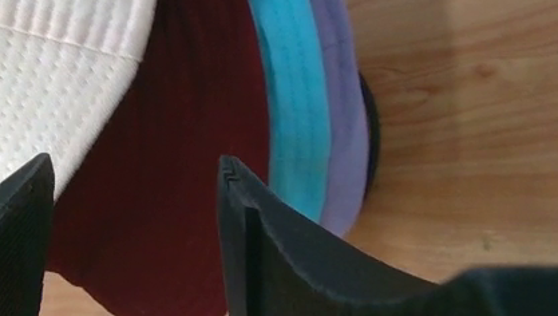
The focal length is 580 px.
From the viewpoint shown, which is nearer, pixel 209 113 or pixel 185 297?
pixel 209 113

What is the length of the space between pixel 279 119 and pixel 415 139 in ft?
0.49

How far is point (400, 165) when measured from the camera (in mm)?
352

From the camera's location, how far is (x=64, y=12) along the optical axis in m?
0.16

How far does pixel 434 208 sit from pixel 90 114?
0.23 m

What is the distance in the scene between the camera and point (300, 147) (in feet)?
0.74

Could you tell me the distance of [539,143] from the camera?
1.004 feet

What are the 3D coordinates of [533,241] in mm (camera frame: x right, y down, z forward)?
(116, 38, 304)

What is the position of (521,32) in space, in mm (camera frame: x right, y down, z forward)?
(121, -65, 317)

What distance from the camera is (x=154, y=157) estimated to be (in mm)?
217

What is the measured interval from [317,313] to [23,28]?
13.7cm

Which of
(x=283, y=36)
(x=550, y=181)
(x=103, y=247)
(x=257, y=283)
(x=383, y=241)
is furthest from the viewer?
(x=383, y=241)

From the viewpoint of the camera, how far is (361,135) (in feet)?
0.80

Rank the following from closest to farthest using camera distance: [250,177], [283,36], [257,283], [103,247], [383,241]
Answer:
[257,283] → [250,177] → [283,36] → [103,247] → [383,241]

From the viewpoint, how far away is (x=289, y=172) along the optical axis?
228 millimetres

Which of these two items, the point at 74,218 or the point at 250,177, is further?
the point at 74,218

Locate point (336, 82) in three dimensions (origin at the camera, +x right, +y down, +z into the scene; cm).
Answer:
(2.1, -3.0, 23.1)

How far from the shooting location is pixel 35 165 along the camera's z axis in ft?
0.41

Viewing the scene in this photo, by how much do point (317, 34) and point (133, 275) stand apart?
0.406 ft

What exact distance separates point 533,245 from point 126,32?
0.23 metres

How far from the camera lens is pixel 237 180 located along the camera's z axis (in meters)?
0.12

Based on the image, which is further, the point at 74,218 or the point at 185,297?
the point at 185,297

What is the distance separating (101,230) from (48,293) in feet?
1.41
